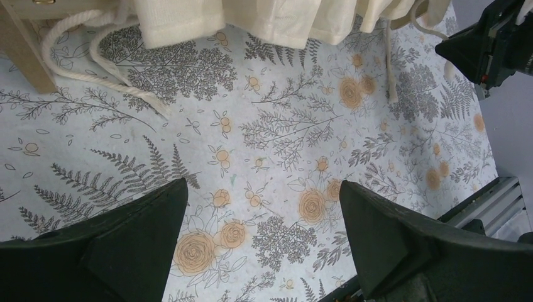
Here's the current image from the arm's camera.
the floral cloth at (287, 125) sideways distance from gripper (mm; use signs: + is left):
-26
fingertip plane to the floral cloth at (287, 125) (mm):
155
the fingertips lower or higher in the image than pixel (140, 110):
lower
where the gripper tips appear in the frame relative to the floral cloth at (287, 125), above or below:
below
